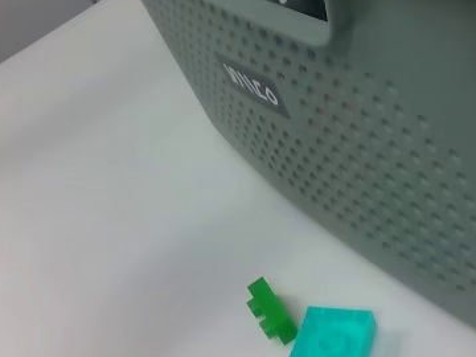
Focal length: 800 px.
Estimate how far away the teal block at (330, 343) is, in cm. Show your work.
Actual span ≈ 3.3 cm
Opposite edges: (296, 338), (369, 349)
Span in pixels = √((369 − 296)² + (349 − 338)²) = 74 px
Distance = focal length × actual span / span in pixels = 800 × 3.3 / 74 = 35.7 cm
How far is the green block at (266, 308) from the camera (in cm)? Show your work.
Actual span ≈ 3.3 cm
Opposite edges: (252, 284), (288, 342)
Span in pixels = √((288 − 252)² + (342 − 284)²) = 68 px
Distance = focal length × actual span / span in pixels = 800 × 3.3 / 68 = 38.8 cm
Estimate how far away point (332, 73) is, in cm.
27.5
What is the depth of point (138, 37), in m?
0.663
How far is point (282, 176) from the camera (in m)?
0.407
